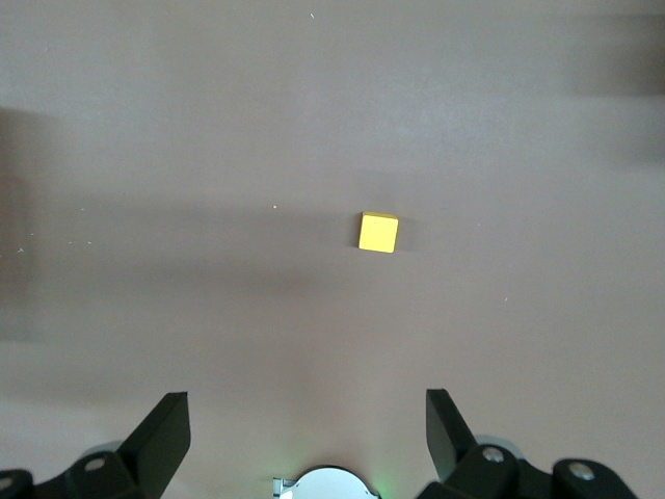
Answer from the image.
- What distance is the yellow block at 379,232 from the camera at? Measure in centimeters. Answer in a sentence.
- In camera coordinates, the yellow block at 379,232 has a depth of 57.3 cm.
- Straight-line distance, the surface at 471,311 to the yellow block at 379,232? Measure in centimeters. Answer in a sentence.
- A string stretched from the surface at 471,311 to the yellow block at 379,232 would measure 20.4 cm.
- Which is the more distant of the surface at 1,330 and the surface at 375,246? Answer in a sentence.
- Measured from the camera, the farther of the surface at 1,330 and the surface at 375,246 is the surface at 1,330.
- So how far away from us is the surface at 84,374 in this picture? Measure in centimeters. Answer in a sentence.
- The picture puts the surface at 84,374 at a depth of 71.9 cm.
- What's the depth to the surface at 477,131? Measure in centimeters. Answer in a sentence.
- Looking through the camera, the surface at 477,131 is about 57.1 cm away.
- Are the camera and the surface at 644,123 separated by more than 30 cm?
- Yes
